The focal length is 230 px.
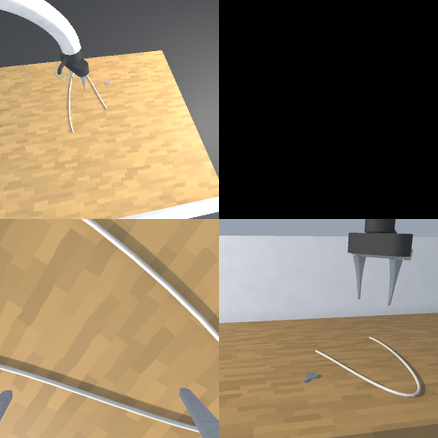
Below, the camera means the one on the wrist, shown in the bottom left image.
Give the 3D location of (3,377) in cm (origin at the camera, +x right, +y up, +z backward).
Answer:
(-11.2, -5.1, -23.9)

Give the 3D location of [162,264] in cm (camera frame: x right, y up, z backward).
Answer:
(4.5, 5.5, -19.7)

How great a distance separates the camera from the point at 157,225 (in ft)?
0.615

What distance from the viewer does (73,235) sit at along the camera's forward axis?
0.630 feet

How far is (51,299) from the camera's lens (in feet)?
0.690

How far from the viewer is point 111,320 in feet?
0.705

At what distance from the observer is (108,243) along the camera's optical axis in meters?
0.193

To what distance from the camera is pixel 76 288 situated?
0.206 metres

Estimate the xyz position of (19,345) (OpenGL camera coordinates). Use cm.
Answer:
(-9.0, -1.7, -22.7)

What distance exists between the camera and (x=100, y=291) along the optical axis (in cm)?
20.6

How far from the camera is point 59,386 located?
234 millimetres

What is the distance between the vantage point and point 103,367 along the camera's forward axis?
0.231m
